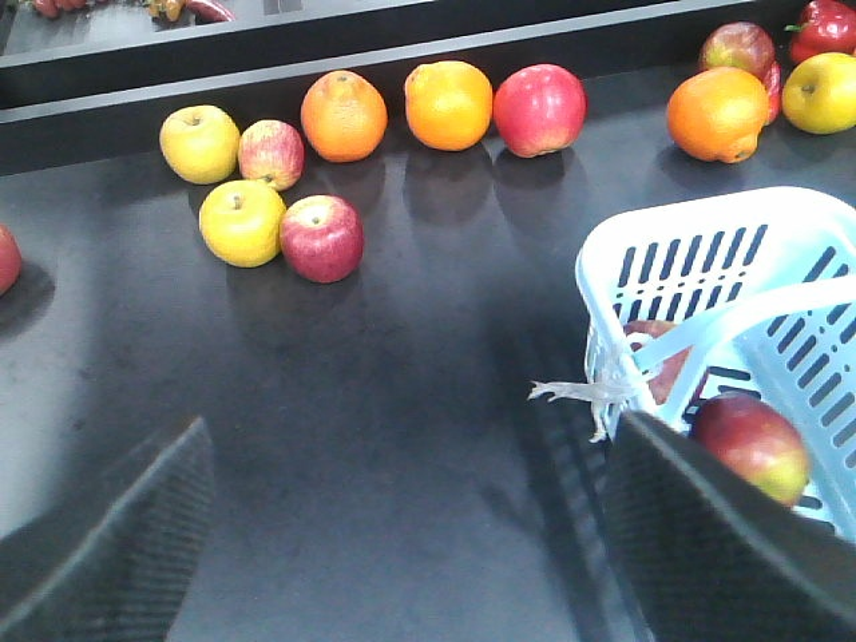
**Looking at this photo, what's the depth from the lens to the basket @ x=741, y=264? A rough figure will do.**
Somewhere near 51 centimeters.

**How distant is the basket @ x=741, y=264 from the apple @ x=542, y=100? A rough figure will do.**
Around 25 centimeters, point to point.

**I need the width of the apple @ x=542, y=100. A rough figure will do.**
My estimate is 9 centimeters.

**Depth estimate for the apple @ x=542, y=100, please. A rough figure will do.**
It's about 65 centimeters away.

